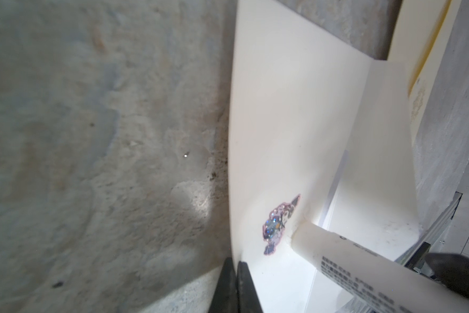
Question: Does the small glittery cartoon sticker seen at (274, 227) lie left or right of the jaws?
Answer: Right, as far as I can tell.

Question: Does the white tube seen at (388, 285) lie left or right of the jaws?
Answer: Right, as far as I can tell.

Question: how far forward must the claw go to be level with the small glittery cartoon sticker seen at (274, 227)
No need to be exact.
Answer: Roughly 0.02 metres.

